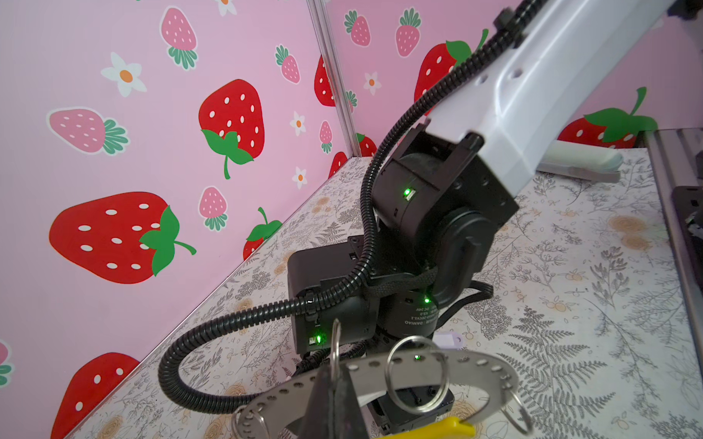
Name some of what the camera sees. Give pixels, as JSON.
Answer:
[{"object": "keyring", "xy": [423, 369]}]

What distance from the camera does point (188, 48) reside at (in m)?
0.52

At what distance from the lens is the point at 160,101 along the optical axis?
1.612ft

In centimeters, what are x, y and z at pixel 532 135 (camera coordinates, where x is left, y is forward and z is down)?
(-9.9, 15.1, -4.3)

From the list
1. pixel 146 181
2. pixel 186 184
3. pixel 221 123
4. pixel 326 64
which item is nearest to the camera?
pixel 146 181

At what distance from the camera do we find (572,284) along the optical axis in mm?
376

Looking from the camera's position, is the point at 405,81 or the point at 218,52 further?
the point at 405,81

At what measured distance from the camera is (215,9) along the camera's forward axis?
0.56 meters

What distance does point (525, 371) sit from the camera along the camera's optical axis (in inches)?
12.13

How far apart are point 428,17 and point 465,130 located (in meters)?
0.66

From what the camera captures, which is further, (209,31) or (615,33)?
(209,31)

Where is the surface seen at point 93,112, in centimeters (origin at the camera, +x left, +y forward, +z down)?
(43.7, 41.4, -17.0)

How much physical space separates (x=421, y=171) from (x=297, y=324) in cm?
12.1

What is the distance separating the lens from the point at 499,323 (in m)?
0.36

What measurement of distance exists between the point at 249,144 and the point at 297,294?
590mm

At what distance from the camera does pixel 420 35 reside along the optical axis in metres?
0.69

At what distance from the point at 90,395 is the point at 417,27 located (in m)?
1.03

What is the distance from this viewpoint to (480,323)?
0.36m
